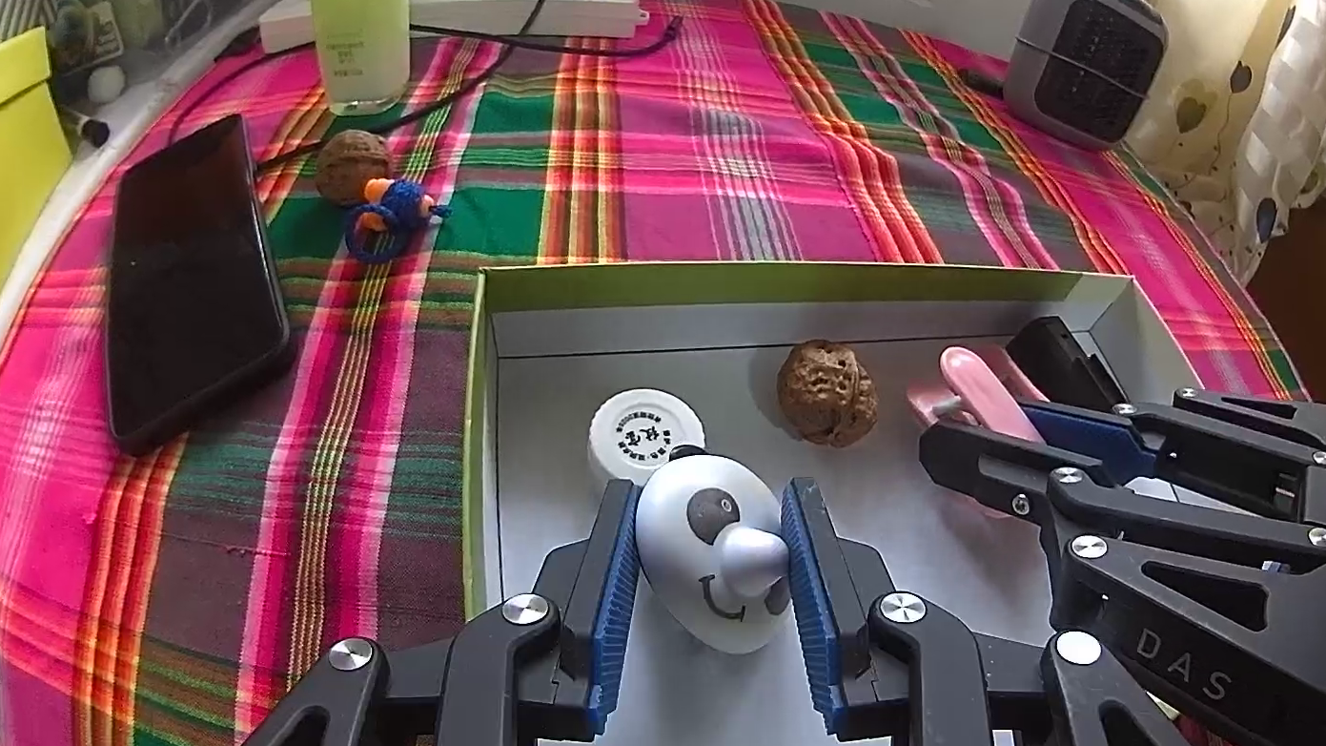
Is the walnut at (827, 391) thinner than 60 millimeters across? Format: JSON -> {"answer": true}
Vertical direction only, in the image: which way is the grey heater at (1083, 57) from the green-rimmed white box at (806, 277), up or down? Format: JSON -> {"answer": "up"}
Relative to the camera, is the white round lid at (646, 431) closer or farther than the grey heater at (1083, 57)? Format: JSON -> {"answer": "closer"}
